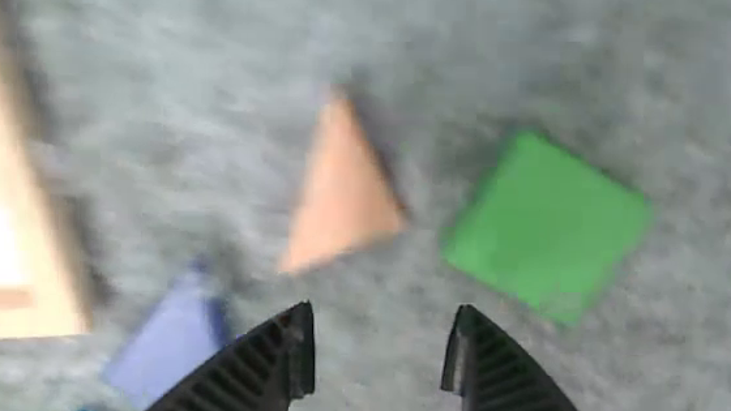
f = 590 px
Q: The green square width?
1) 0.036 m
2) 0.018 m
3) 0.072 m
4) 0.144 m
A: 1
Q: how far is the pale orange triangle at 340,188 from the purple triangle at 171,339 in real life
1) 0.062 m
2) 0.108 m
A: 1
Q: Estimate depth: the pale orange triangle at 340,188.
1) 0.064 m
2) 0.136 m
A: 2
